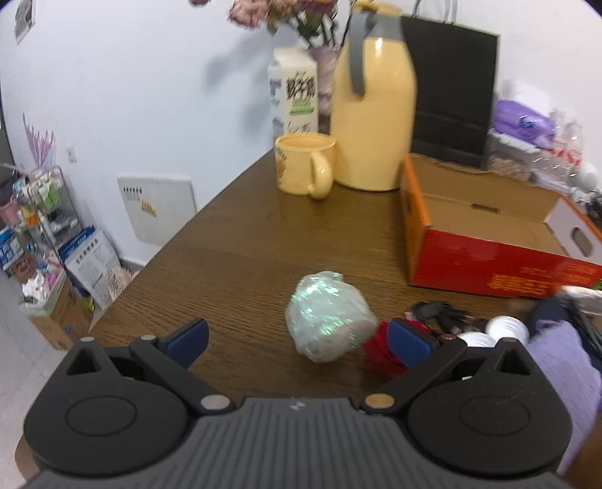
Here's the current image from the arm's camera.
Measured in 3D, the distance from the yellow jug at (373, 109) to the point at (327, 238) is 8 inches.
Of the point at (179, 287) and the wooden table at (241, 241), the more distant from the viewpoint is the wooden table at (241, 241).
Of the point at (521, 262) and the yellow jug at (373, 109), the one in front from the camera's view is the point at (521, 262).
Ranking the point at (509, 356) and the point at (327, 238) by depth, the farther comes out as the point at (327, 238).
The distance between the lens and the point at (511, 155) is 16 inches.
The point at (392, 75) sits 13 inches from the camera.
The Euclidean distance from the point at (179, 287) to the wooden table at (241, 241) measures 4 inches.
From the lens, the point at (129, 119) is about 31 inches away.
